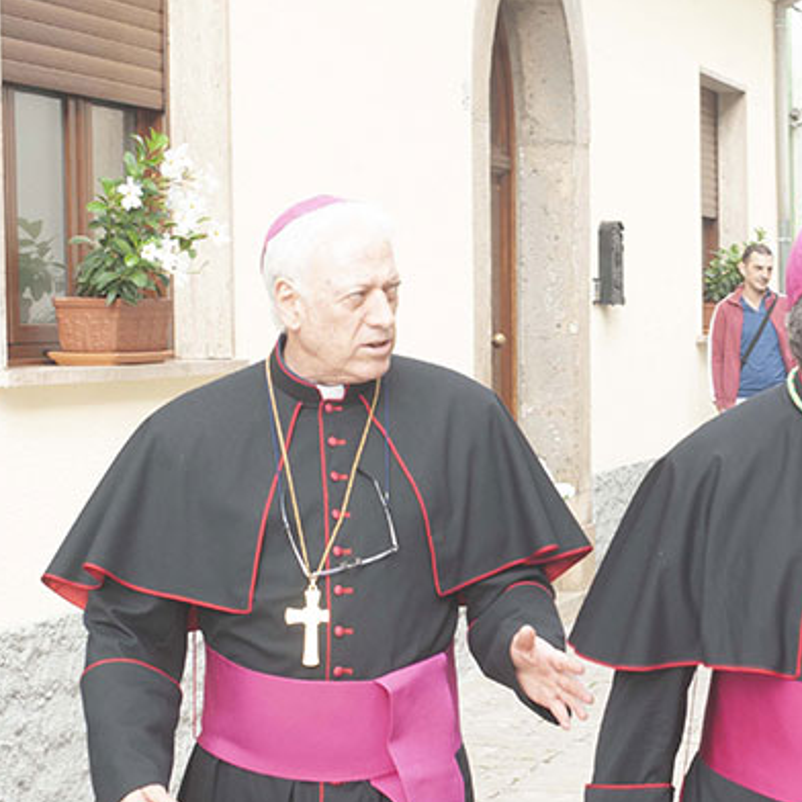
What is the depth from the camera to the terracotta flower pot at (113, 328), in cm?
618.0
